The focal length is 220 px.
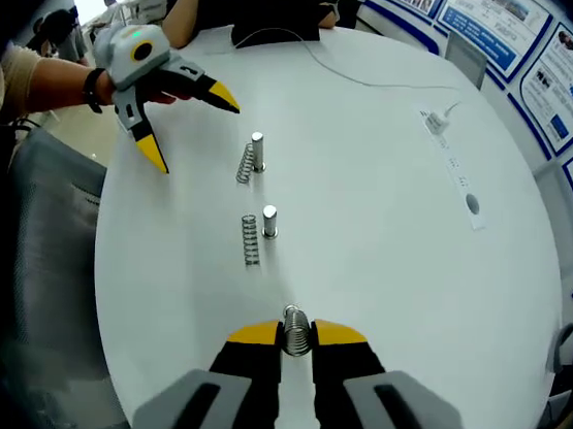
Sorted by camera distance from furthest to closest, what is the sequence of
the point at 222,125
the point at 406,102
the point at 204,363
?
the point at 406,102, the point at 222,125, the point at 204,363

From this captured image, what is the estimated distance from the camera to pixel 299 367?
18.2 centimetres

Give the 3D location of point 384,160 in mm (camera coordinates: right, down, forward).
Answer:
(143, -81, 291)

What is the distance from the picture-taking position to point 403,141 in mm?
313

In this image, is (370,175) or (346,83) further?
(346,83)

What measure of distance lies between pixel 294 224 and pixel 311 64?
14.22 inches

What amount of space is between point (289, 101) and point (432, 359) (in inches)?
17.12

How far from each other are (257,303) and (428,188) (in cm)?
29.0

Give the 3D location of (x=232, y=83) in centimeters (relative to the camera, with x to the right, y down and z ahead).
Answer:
(-10.0, -24.0, 33.7)

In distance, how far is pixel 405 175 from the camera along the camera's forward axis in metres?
0.284

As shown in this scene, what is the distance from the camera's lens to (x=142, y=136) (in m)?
0.184

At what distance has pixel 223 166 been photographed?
0.264 m

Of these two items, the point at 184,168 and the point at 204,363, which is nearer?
the point at 204,363

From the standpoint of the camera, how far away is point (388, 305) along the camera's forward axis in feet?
0.697

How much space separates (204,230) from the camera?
0.757 ft

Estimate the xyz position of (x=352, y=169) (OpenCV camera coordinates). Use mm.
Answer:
(88, -61, 278)

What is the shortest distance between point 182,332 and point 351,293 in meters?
0.187

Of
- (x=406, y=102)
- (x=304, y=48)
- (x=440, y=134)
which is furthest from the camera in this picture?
(x=304, y=48)

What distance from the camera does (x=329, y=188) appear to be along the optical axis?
264 millimetres

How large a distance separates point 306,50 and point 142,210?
0.485 m

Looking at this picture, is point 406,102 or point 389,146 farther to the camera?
point 406,102

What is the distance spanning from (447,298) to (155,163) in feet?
1.276

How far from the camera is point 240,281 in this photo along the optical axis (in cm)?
21.4
